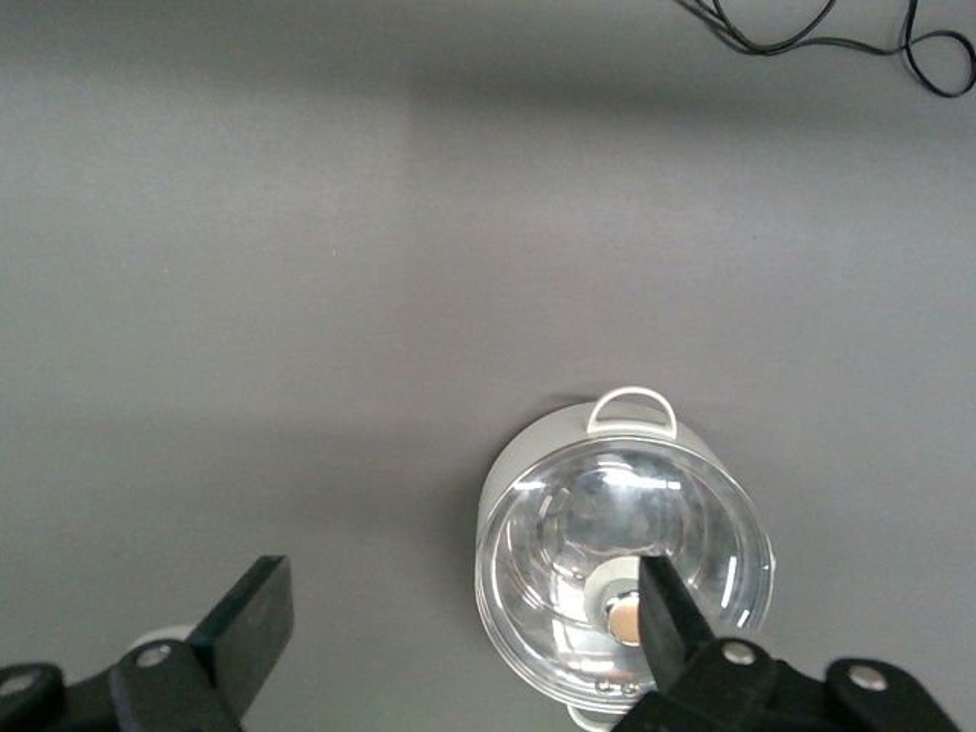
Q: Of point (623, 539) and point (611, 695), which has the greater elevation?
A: point (611, 695)
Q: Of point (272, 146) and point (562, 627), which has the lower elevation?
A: point (272, 146)
